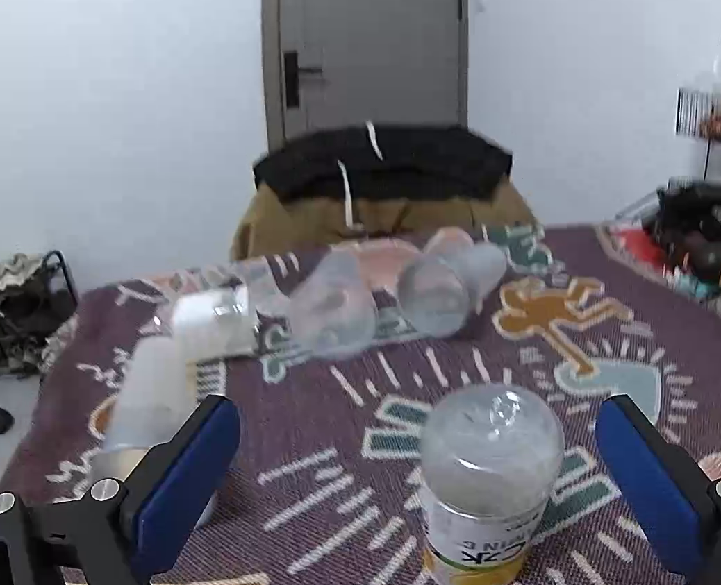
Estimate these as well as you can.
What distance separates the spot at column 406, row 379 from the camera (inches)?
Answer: About 15.2in.
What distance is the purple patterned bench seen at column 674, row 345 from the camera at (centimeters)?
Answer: Roughly 37.3cm from the viewpoint.
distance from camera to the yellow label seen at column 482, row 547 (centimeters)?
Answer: Somewhere near 16.3cm.
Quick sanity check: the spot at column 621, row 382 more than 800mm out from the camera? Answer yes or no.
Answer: No.
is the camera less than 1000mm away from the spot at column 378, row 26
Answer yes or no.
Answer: No.
